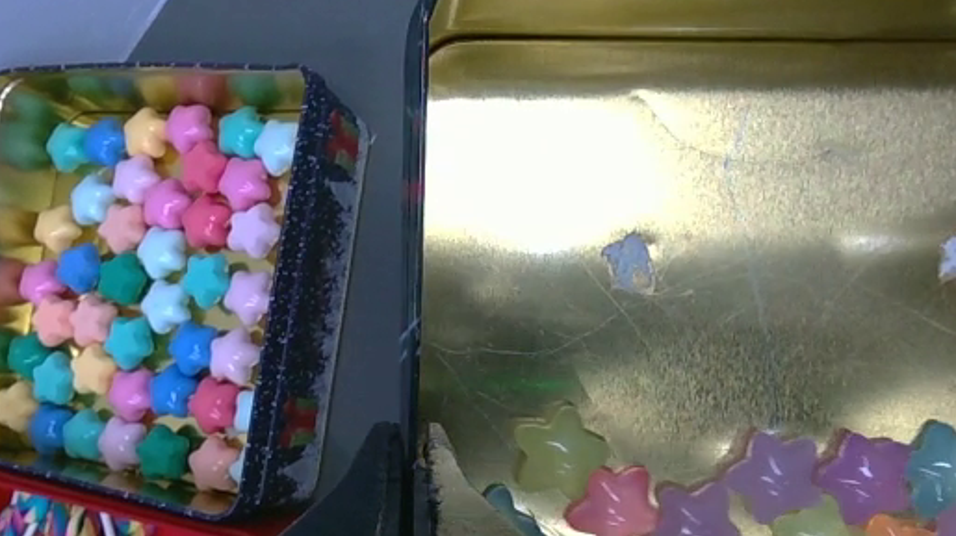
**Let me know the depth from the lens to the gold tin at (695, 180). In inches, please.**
6.8

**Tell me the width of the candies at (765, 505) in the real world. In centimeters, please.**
2.2

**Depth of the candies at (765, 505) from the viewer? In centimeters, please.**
17.2

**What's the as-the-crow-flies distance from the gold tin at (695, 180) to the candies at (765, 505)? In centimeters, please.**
8.0

